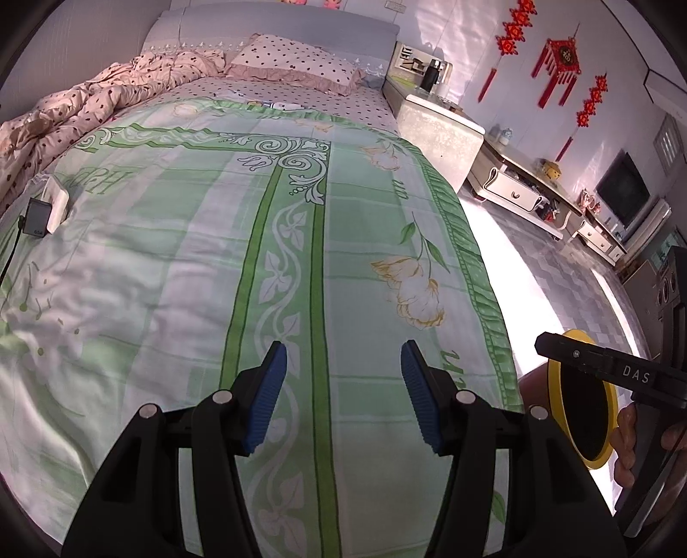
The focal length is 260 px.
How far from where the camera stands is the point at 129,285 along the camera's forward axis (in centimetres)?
23.8

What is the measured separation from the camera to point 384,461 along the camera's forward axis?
0.625ft

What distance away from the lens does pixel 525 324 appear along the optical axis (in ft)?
3.740

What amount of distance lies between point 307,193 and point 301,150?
162 millimetres

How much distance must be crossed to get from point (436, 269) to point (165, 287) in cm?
35.3

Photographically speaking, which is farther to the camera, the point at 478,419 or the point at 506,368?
the point at 506,368

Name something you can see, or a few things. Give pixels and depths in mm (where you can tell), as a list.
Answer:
- green bedspread (265,265): 314 mm
- cable (11,252)

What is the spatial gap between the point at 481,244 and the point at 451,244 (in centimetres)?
126.0

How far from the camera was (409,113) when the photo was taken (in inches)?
39.40

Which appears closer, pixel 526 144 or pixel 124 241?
pixel 124 241

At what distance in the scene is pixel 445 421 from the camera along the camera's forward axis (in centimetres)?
7.0

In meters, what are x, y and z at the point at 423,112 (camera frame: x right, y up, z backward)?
(0.360, 0.759, -0.996)

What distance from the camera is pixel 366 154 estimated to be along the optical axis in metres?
0.542

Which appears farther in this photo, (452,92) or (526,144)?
(526,144)

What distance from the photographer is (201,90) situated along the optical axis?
33.24 inches

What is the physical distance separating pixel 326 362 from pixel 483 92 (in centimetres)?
260.1

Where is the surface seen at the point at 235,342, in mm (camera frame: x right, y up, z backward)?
(-108, -63, -239)

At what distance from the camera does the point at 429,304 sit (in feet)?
1.062
